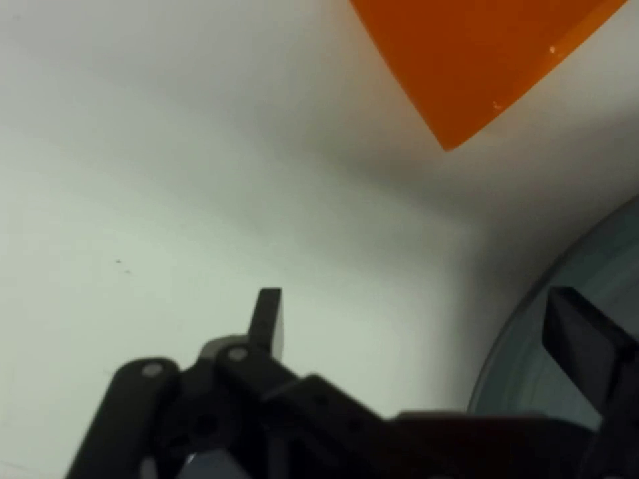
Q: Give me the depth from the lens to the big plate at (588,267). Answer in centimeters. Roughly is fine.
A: 18 centimetres
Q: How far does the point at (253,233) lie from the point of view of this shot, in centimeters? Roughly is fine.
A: 21 centimetres
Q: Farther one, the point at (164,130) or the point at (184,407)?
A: The point at (164,130)
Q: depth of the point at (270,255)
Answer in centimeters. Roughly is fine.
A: 21 centimetres
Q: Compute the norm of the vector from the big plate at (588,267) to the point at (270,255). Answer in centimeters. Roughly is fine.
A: 12 centimetres
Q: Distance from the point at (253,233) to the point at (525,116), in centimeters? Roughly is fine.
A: 12 centimetres
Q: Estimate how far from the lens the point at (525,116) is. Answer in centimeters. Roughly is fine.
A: 18 centimetres
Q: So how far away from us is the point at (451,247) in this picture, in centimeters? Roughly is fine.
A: 20 centimetres
